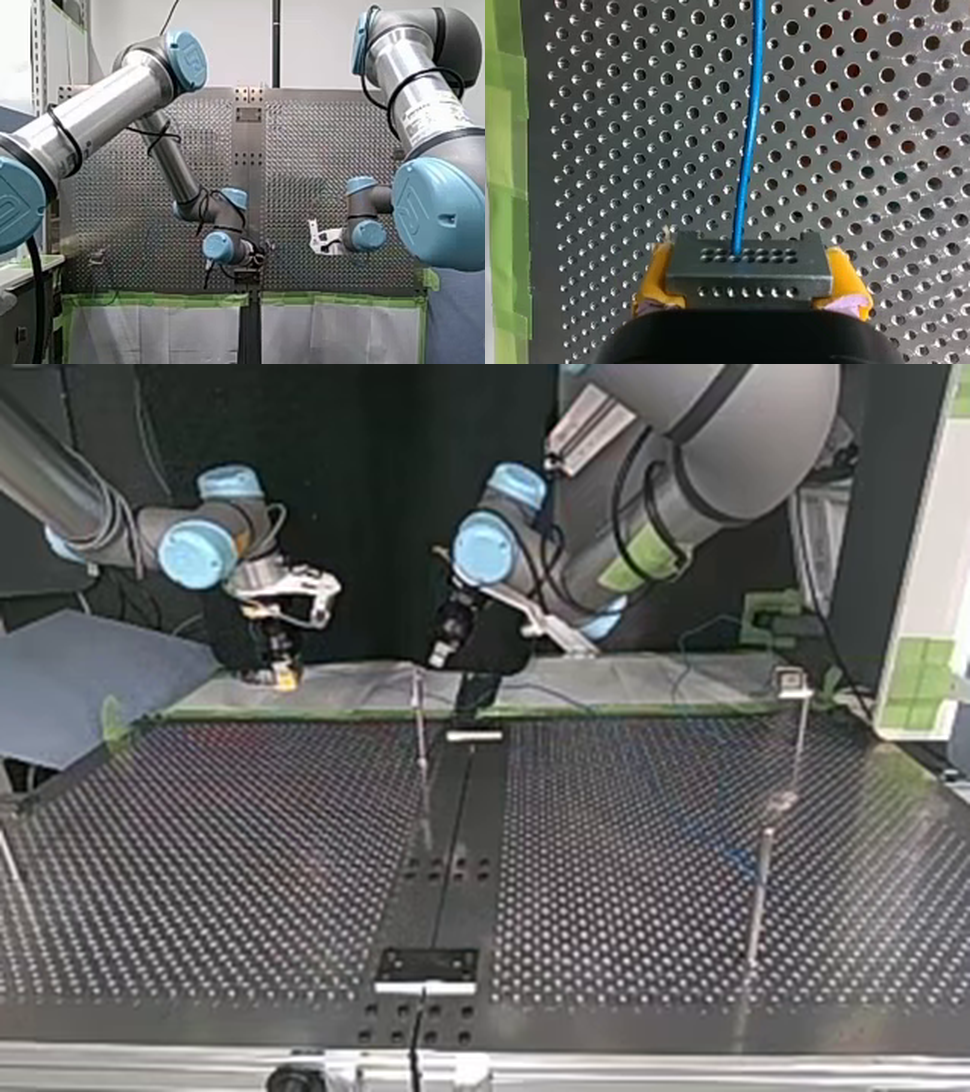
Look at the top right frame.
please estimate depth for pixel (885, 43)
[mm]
About 263 mm from the camera.

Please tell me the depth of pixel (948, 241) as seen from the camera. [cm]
Somewhere near 28.6 cm.

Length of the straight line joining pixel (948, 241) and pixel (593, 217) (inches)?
~10.3 in

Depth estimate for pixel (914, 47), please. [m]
Depth: 0.259 m.

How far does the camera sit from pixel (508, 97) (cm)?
Pixel (508, 97) sits about 35.8 cm away.

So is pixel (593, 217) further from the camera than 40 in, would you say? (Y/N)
N.

